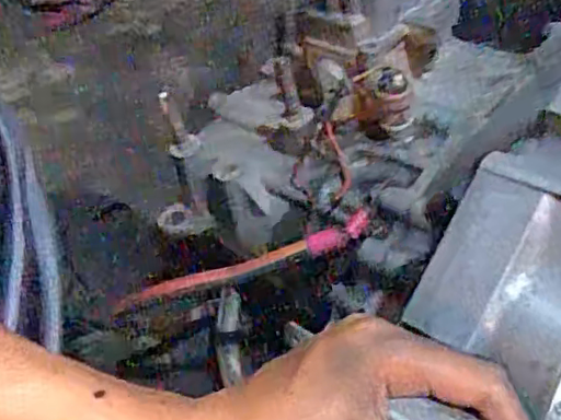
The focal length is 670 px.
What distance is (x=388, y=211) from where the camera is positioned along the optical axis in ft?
1.364

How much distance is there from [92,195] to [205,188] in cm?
8.7

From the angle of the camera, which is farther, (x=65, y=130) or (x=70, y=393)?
(x=65, y=130)

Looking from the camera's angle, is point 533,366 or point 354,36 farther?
point 354,36

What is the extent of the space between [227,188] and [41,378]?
300mm

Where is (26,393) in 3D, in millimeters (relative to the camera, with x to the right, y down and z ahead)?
(-84, 61, 223)

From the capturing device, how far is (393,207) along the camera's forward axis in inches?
16.35

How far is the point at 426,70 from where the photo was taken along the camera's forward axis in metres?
0.468

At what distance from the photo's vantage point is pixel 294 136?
0.483m

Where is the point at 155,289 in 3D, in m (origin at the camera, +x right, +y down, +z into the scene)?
(-0.081, 0.051, 0.435)

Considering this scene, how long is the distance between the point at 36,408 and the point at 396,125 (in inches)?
11.49

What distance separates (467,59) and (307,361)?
31.2 centimetres

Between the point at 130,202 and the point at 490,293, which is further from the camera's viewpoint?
the point at 130,202

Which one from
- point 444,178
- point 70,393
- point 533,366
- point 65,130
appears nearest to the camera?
point 70,393

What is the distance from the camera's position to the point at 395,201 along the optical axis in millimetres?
415

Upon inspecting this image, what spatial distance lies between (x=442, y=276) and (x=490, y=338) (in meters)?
0.032

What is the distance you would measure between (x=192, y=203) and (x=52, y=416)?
1.011ft

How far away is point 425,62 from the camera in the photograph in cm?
45.9

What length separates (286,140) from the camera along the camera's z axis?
487 mm

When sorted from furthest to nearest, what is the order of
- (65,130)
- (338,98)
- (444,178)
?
1. (65,130)
2. (338,98)
3. (444,178)

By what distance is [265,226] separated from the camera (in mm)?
509

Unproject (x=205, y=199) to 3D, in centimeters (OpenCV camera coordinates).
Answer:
(-5.8, -0.8, 52.0)

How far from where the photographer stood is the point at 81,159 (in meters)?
0.508
